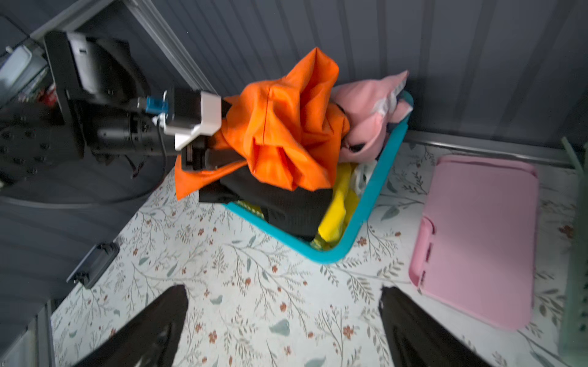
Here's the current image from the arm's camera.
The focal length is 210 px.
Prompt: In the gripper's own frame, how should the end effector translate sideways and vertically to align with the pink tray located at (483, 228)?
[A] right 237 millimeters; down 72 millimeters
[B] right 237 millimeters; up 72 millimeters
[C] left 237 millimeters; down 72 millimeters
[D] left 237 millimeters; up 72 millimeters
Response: [A]

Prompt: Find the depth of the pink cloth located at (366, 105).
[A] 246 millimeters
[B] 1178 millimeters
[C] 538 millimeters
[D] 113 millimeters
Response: [A]

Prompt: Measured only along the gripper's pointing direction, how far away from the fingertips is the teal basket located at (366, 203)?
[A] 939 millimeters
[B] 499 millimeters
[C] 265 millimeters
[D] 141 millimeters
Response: [D]

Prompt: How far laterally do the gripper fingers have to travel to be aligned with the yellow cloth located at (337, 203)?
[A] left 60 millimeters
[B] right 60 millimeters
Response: [B]

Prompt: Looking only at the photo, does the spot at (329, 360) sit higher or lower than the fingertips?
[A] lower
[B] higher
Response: [A]

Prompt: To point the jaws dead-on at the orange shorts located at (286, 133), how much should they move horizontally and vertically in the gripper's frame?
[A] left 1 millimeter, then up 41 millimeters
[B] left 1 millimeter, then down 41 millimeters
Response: [A]

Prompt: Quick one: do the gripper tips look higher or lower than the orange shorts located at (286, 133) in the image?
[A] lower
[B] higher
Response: [A]

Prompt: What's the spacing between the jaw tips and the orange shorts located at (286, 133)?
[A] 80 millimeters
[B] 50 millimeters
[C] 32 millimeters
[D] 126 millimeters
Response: [D]

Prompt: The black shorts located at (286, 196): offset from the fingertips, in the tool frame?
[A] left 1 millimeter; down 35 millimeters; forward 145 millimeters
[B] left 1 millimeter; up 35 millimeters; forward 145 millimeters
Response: [A]

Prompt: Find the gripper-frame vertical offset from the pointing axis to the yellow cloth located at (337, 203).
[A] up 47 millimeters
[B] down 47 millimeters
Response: [B]

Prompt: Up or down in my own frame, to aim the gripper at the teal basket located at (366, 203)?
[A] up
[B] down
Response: [B]

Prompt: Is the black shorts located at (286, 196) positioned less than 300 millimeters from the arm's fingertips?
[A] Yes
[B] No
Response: [A]

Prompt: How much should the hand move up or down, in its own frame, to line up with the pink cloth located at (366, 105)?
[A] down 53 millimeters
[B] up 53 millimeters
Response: [B]

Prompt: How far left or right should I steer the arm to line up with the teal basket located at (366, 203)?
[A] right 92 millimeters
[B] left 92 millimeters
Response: [A]

